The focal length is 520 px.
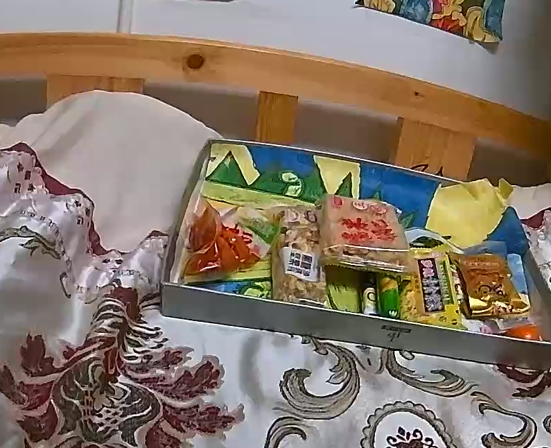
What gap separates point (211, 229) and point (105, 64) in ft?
0.94

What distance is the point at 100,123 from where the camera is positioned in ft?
1.71

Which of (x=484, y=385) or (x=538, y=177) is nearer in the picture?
(x=484, y=385)

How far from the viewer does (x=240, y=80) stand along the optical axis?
0.61 m

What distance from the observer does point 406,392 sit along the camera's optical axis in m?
0.34

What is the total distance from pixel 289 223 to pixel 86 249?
0.598 feet

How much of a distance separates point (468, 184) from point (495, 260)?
5.06 inches

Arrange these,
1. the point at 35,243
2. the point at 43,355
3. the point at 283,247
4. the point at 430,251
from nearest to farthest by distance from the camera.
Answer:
the point at 43,355
the point at 35,243
the point at 283,247
the point at 430,251

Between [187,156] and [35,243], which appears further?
[187,156]

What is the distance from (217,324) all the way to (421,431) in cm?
16.9

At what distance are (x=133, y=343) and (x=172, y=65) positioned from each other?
1.226 ft

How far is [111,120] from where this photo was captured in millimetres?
530

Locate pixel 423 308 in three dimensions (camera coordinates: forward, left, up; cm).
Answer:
(40.3, -12.2, -6.4)

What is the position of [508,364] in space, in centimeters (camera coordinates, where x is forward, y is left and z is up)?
(39.8, -20.4, -10.8)

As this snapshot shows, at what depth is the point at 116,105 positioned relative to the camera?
0.54 metres

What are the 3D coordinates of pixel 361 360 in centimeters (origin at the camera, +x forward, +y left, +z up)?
(37.7, -6.7, -10.1)

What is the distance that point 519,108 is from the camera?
2.467ft

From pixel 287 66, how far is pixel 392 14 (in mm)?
198

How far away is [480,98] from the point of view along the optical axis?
0.68 m

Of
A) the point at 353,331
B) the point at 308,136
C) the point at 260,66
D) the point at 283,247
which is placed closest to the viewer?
the point at 353,331

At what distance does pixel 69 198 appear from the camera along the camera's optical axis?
42.7 cm

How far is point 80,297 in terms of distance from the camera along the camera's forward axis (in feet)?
1.27

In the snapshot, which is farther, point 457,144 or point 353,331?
point 457,144
